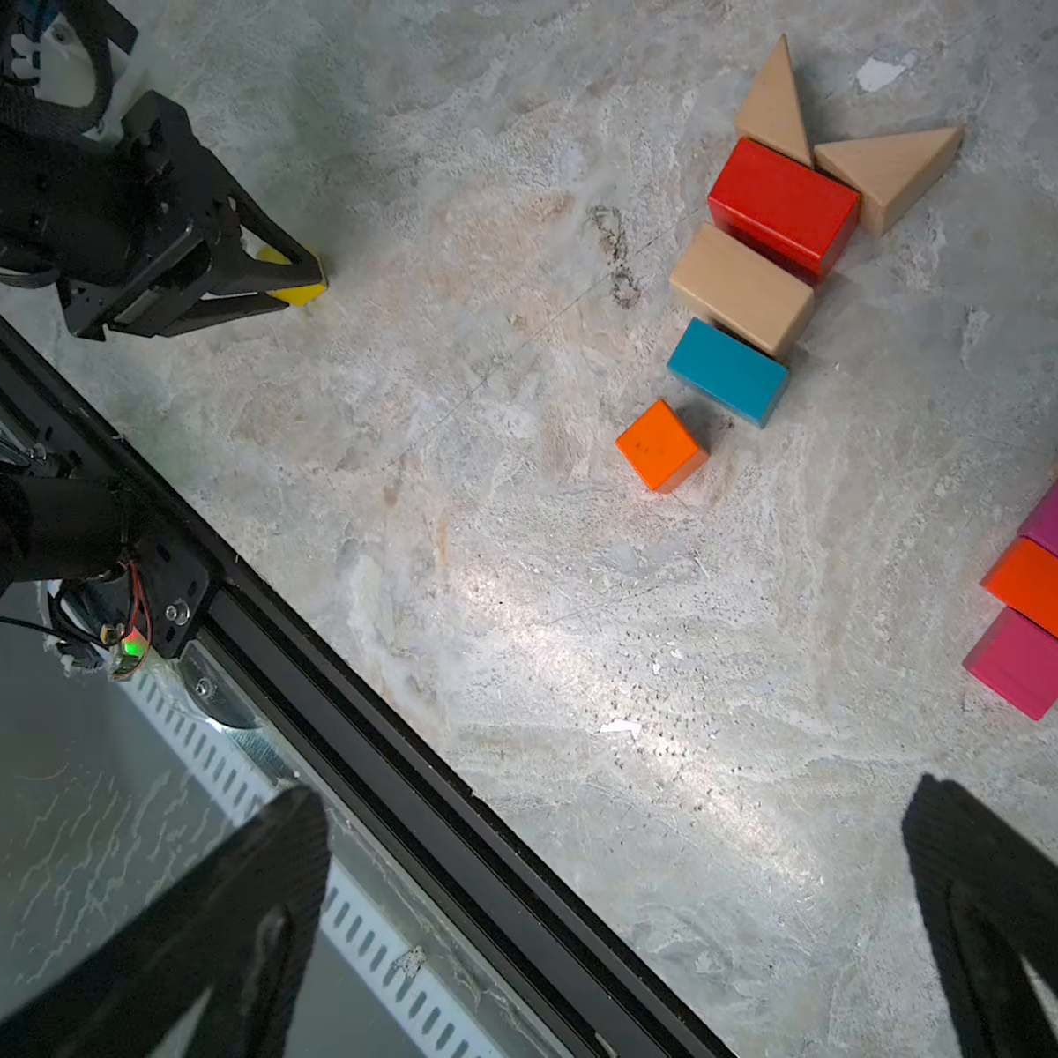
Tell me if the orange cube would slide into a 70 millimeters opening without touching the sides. yes
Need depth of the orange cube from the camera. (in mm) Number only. 285
